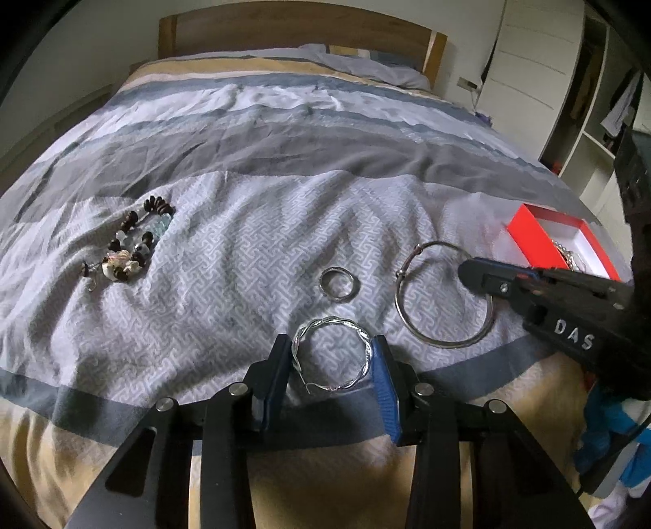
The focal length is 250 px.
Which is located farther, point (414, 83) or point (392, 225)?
point (414, 83)

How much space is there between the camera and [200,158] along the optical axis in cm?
21.0

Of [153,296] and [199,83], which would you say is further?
[199,83]

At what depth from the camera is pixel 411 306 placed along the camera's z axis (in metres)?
0.137

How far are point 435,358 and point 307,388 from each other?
67mm

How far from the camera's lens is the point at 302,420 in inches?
3.72

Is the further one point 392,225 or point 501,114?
point 501,114

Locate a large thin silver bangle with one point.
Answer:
[445,294]

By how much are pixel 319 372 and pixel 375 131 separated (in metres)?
0.353

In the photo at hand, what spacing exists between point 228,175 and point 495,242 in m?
0.251

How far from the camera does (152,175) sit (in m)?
0.187

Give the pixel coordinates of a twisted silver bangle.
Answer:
[332,353]

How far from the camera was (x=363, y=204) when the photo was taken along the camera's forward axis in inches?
7.46

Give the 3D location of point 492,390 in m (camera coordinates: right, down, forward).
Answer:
(0.090, 0.064, 0.109)

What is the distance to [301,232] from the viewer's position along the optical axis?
0.159 meters

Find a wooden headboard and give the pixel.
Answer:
(293,29)

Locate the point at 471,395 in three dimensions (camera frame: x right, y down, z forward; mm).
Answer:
(75, 62, 107)

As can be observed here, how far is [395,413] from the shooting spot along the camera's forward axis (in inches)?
2.76

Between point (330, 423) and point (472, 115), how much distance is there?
4.169 ft

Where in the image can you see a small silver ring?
[337, 283]

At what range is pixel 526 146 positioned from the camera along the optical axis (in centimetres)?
111.7
